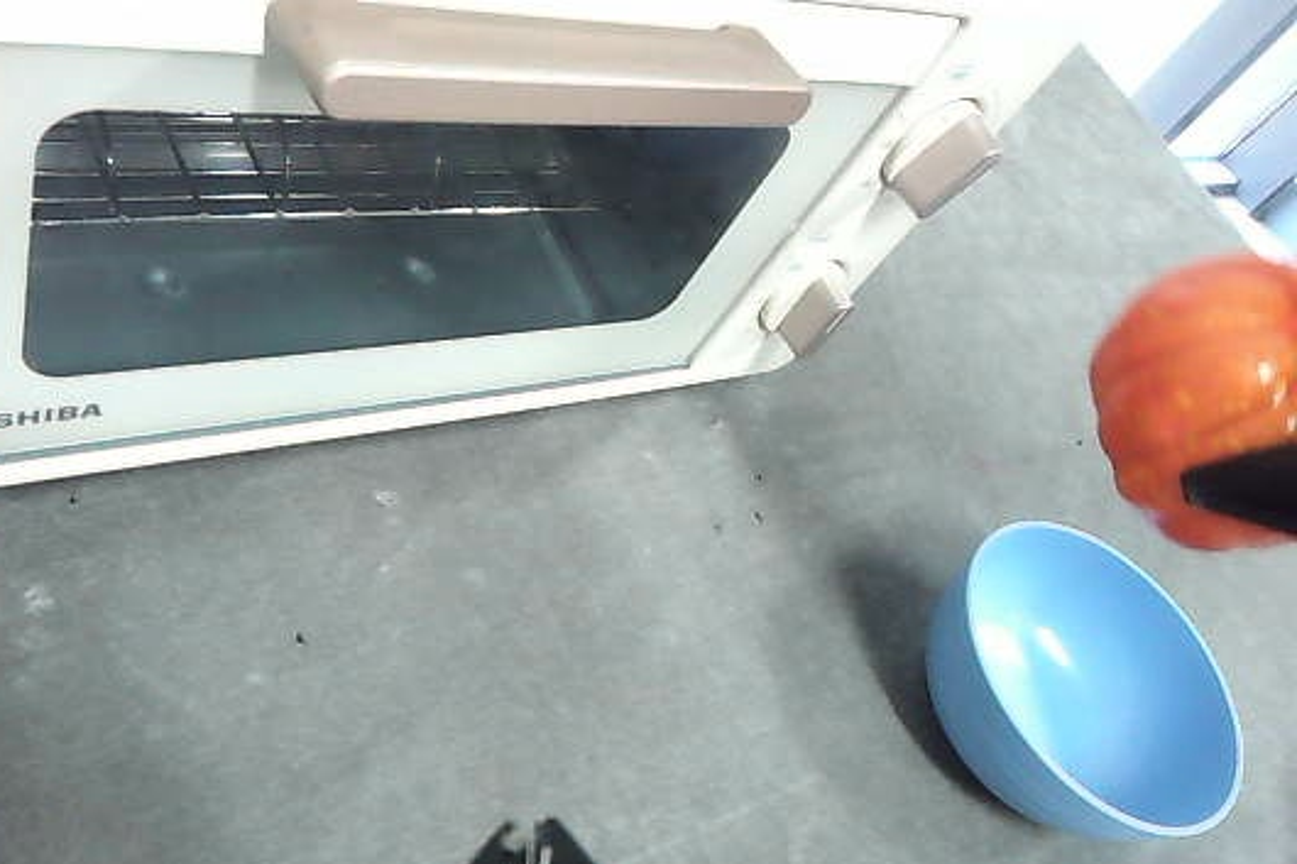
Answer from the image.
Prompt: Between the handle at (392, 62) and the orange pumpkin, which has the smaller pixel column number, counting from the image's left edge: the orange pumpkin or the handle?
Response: The handle

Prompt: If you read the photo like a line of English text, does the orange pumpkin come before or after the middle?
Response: After

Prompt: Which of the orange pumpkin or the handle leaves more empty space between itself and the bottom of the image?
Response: The handle

